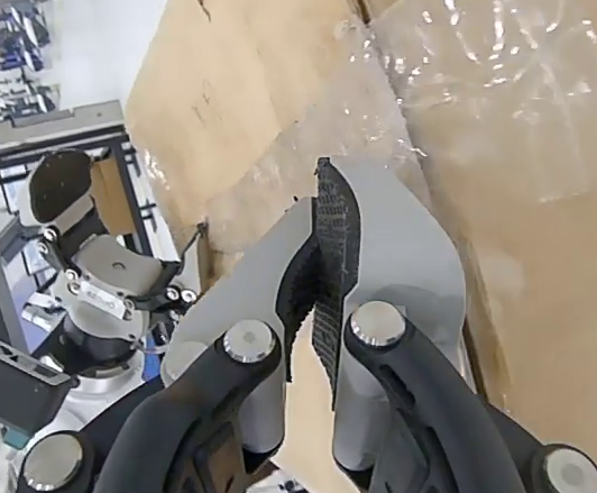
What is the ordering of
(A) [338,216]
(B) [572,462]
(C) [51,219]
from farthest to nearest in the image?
(C) [51,219], (A) [338,216], (B) [572,462]

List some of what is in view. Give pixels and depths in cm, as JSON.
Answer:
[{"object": "box", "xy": [266, 7], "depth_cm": 15.8}, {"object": "tape", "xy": [503, 60], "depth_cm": 11.3}]

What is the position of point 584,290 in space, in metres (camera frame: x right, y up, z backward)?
(0.068, -0.012, -0.130)

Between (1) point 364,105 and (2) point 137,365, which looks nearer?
(1) point 364,105

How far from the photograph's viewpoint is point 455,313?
93mm

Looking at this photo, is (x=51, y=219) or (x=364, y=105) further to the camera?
(x=51, y=219)

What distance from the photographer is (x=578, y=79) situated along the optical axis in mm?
111

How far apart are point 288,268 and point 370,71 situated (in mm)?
52

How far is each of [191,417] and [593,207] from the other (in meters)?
0.11

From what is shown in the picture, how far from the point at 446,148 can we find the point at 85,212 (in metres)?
0.32

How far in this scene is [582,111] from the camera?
114 mm

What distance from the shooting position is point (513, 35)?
111 mm

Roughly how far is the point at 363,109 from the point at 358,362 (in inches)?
2.70

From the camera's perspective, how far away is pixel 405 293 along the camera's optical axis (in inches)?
3.64

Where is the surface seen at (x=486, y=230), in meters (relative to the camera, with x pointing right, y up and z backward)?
(0.040, 0.003, -0.119)

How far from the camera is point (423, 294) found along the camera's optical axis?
92mm

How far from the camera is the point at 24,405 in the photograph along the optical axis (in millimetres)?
319

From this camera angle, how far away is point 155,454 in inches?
2.83
